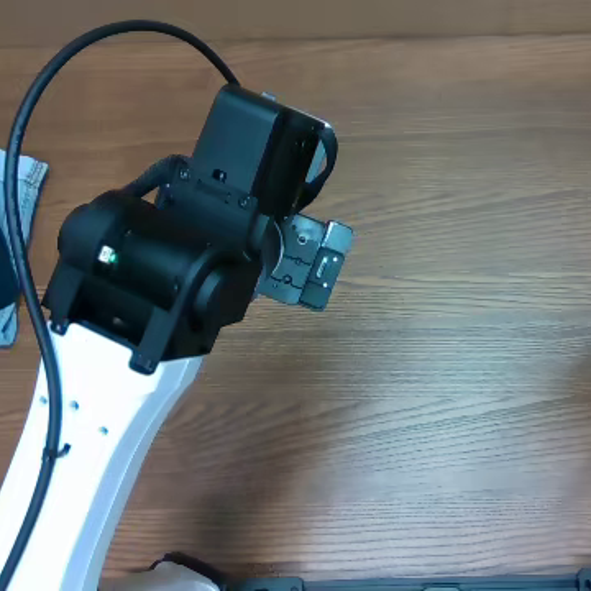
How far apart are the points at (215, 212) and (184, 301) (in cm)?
7.3
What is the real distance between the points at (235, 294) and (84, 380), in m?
0.08
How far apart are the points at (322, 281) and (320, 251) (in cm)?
2.2
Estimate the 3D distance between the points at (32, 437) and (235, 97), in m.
0.20
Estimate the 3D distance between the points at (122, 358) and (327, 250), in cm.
22.6
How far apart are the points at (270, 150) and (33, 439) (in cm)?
18.6
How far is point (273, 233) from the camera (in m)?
0.48
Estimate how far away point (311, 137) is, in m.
0.42
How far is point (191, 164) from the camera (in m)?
0.40
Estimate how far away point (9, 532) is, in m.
0.36
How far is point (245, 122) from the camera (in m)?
0.39
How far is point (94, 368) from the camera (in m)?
0.35
